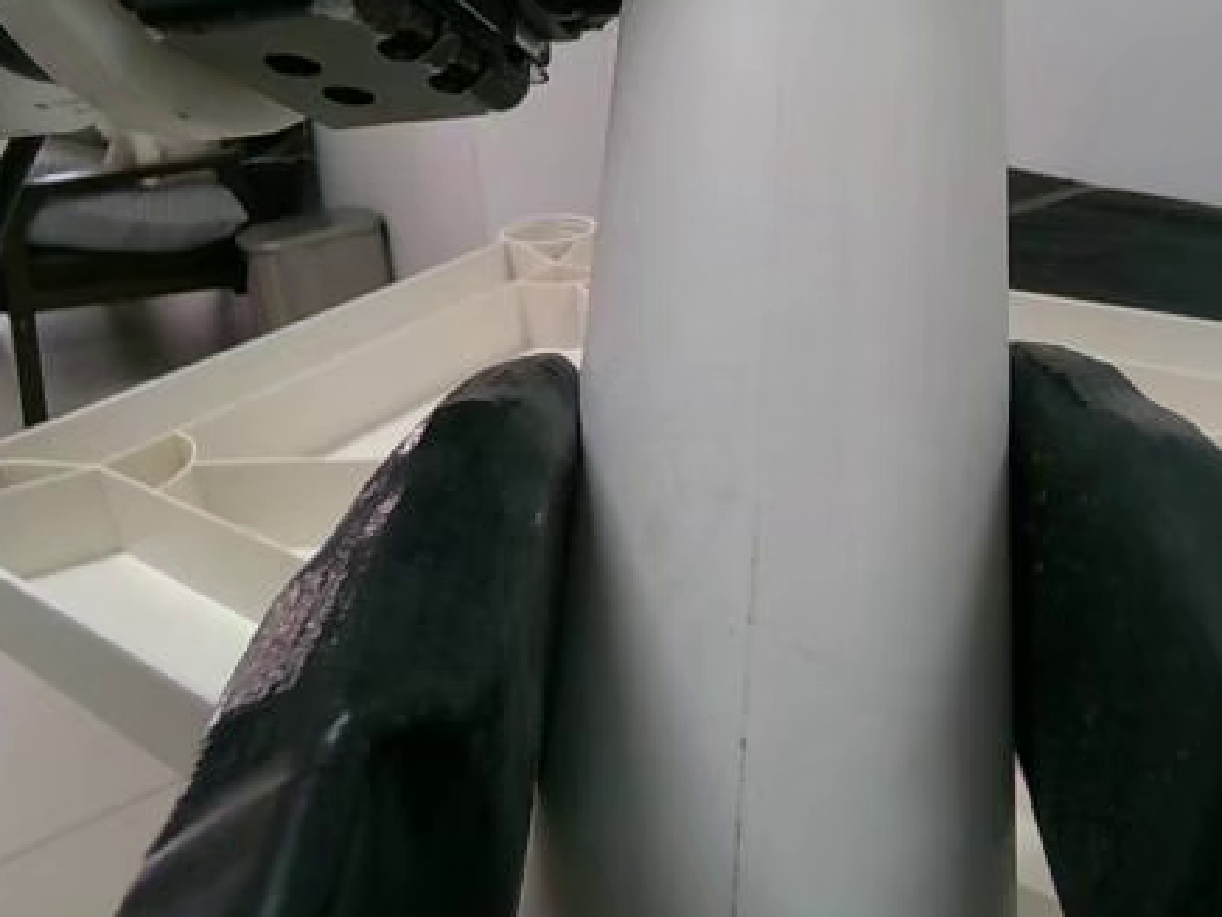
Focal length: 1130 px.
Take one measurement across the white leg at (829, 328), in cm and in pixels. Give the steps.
Actual size ≈ 3.3 cm
Edges: (592, 328), (1004, 328)
Size in the image = 1004 - 592 = 412 px
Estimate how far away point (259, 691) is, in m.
0.061
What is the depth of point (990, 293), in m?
0.089
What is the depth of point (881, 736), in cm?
7.2
